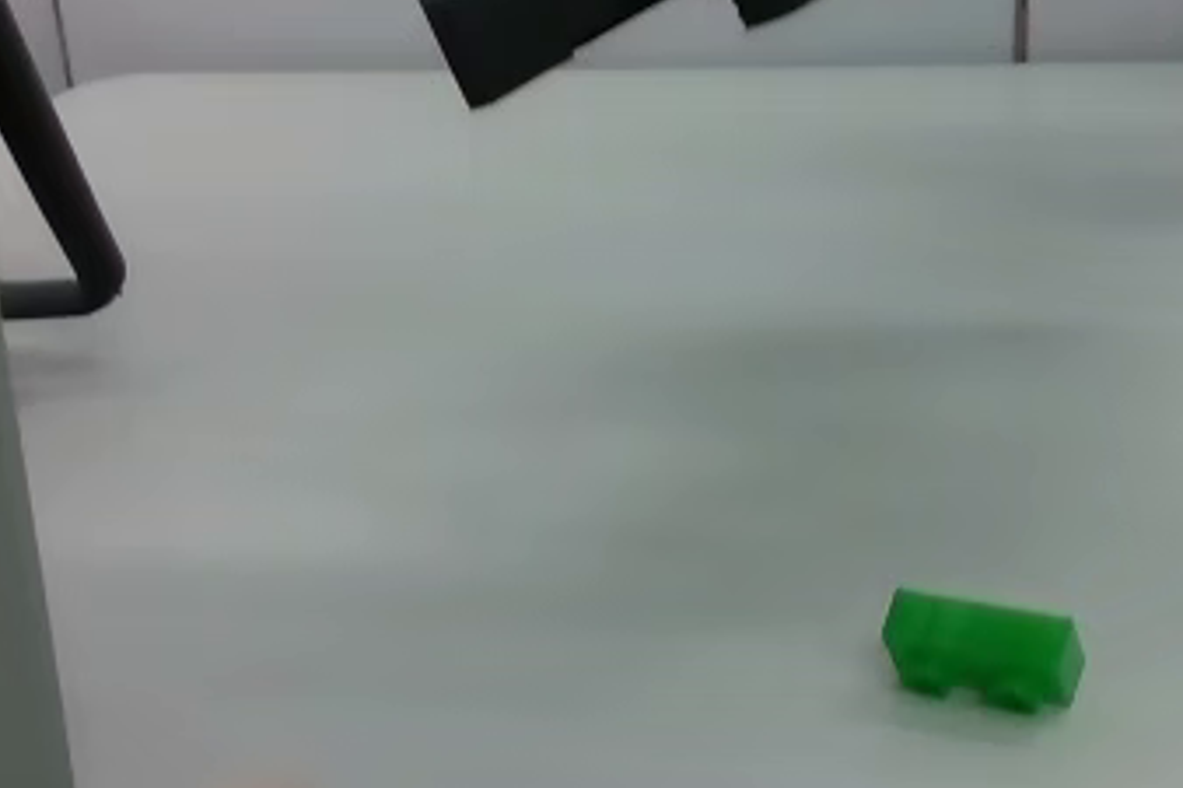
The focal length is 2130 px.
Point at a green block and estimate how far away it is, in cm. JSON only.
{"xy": [1020, 660], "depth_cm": 35.8}
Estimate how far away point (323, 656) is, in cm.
40.1
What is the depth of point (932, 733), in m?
0.361
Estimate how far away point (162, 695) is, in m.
0.391
